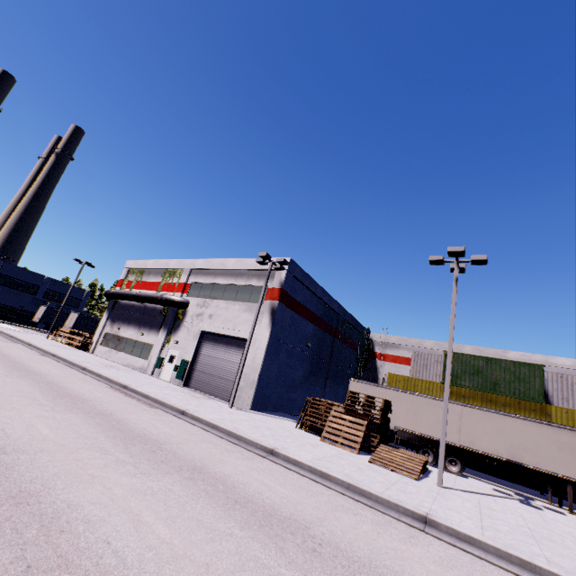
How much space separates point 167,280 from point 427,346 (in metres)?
30.5

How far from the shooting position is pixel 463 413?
60.4 ft

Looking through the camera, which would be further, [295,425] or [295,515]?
[295,425]

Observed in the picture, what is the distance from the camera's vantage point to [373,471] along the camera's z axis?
35.9 feet

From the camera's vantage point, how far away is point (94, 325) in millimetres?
42031

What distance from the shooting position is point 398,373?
3544 cm

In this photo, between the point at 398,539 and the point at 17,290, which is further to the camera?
the point at 17,290

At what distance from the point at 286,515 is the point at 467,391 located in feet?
71.5

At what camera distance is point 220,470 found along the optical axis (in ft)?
25.7

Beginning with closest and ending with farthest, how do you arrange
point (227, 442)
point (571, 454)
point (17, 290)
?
point (227, 442) → point (571, 454) → point (17, 290)

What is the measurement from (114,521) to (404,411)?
64.3ft

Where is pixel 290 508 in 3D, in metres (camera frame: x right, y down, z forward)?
(0.05, 5.04, 6.57)

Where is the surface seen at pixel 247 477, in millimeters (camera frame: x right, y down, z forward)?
(-1108, 5124, 7789)

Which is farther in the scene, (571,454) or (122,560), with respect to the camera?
(571,454)

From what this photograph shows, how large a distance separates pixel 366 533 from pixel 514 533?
5083mm

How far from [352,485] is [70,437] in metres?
7.90

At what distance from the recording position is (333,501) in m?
7.66

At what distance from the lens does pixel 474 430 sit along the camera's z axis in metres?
17.8

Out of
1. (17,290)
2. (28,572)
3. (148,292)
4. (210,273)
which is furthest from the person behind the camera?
(17,290)

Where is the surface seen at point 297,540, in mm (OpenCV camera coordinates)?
(176, 4691, 5352)

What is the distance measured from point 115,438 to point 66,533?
179 inches

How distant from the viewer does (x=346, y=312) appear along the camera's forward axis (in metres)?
31.2

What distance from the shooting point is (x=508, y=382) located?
21328mm
